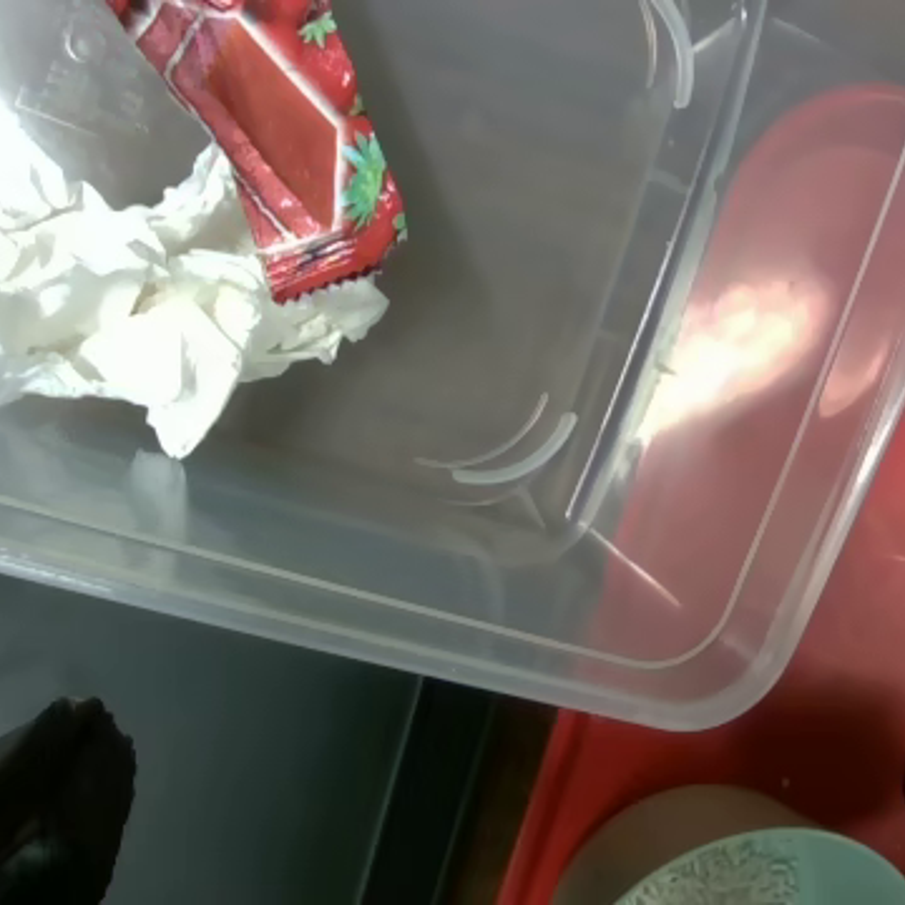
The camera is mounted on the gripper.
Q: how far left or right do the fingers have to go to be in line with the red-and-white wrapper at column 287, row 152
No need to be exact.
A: Left 5 cm.
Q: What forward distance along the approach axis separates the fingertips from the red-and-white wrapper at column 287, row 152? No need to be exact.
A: 11 cm.
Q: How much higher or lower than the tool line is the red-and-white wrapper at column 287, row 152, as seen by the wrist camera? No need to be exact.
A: Up 5 cm.
